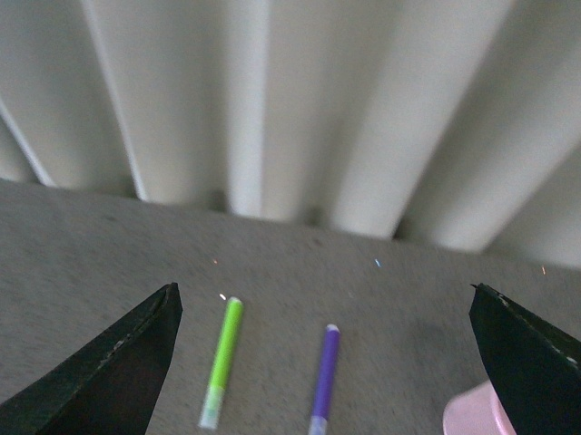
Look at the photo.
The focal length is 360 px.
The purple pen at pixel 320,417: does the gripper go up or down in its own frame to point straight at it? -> down
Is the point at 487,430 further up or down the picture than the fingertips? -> down
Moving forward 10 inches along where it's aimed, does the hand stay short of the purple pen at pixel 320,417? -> no
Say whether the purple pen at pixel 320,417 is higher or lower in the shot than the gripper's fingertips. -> lower
